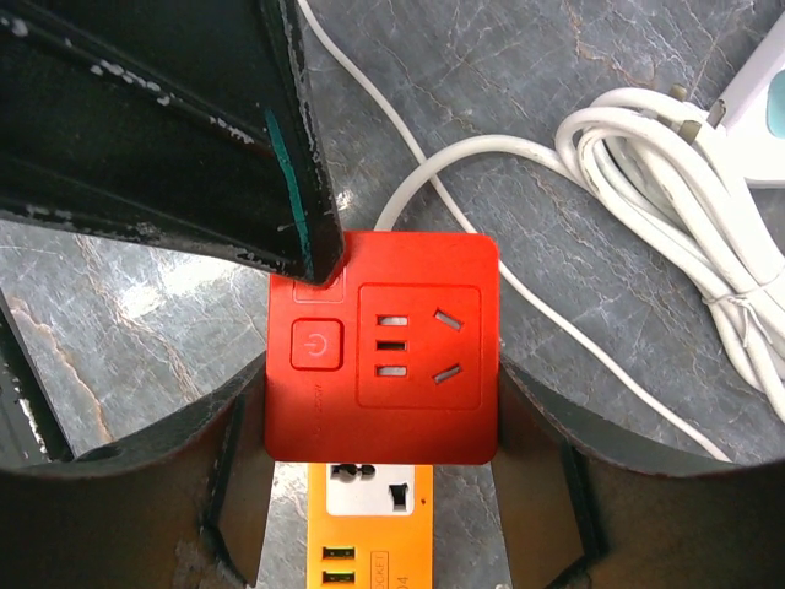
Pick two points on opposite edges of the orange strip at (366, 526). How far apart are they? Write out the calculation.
Real size ≈ 4.5 cm
Edge pixels: (308, 526), (433, 526)
Apparent size = 433 − 308 = 125 px
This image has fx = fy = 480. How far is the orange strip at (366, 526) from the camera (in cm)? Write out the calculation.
Distance from the camera = focal length × real size ÷ apparent size = 480 × 4.5 ÷ 125 = 17.3 cm
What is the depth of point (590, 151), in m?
0.188
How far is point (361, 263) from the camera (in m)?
0.123
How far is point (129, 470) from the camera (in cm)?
6.4
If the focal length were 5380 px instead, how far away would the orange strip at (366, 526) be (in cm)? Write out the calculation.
Distance from the camera = focal length × real size ÷ apparent size = 5380 × 4.5 ÷ 125 = 193.7 cm
